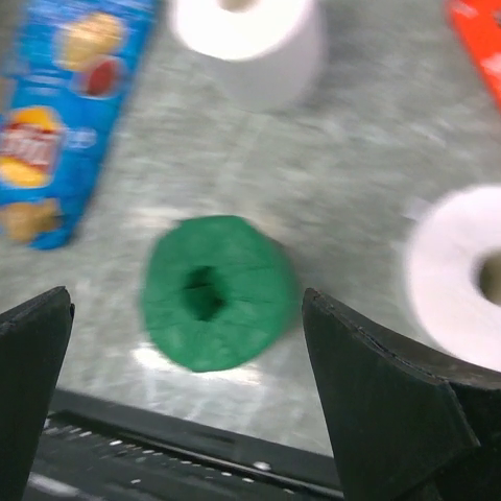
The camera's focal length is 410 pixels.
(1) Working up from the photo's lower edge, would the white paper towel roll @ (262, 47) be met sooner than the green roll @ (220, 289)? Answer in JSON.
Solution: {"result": "no"}
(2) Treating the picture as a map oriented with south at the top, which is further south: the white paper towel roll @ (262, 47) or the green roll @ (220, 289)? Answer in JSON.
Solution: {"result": "the white paper towel roll"}
